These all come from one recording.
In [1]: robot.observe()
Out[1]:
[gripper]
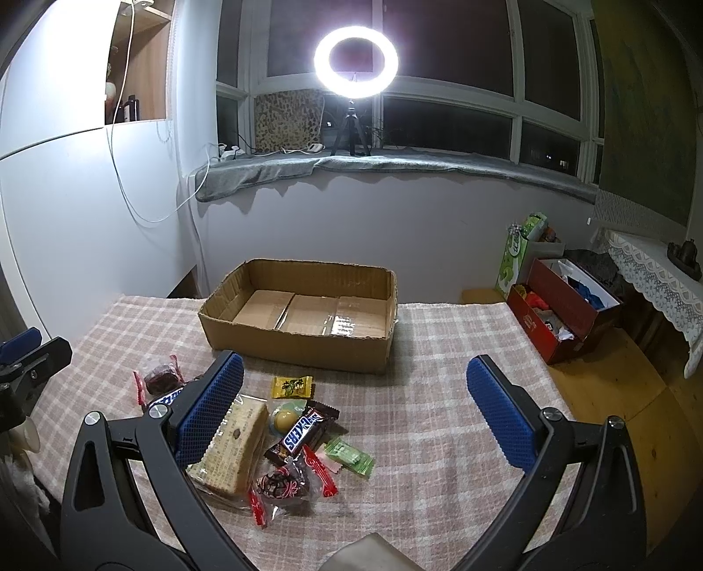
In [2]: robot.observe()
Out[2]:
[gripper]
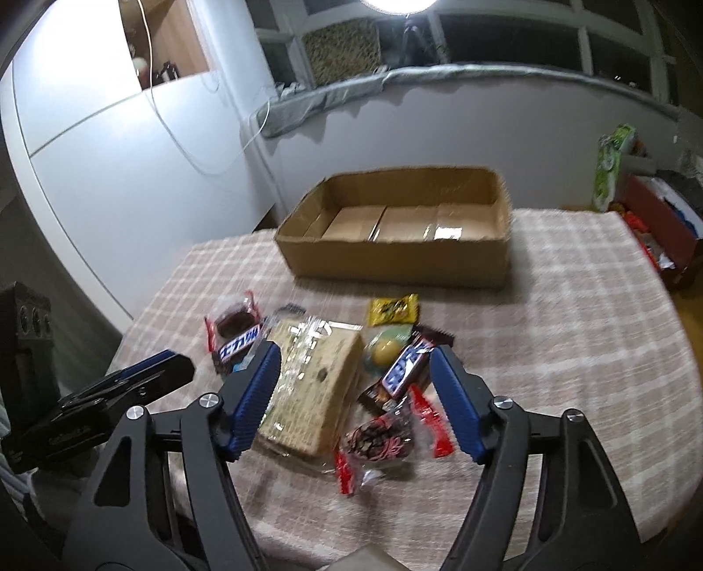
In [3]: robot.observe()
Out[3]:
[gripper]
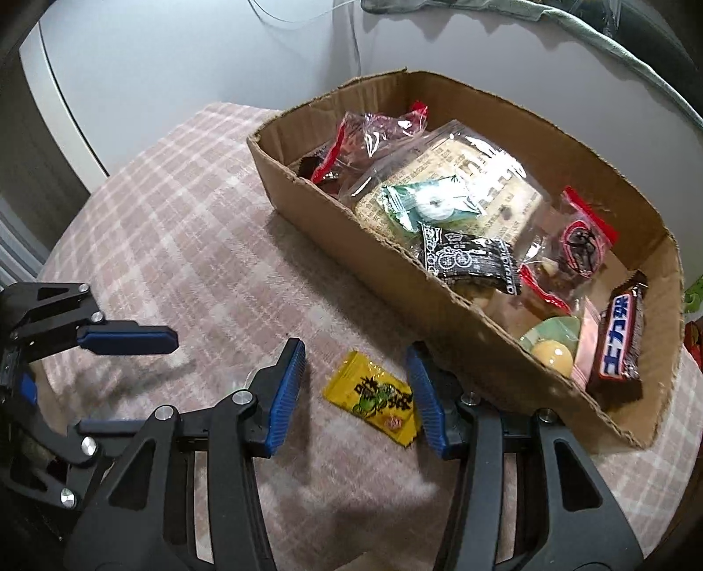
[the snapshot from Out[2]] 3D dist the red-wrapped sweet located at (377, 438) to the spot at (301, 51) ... 156.7cm
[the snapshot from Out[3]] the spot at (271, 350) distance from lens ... 13.7cm
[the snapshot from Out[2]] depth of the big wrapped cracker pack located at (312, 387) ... 18.3cm
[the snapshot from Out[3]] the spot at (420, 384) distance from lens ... 9.5cm
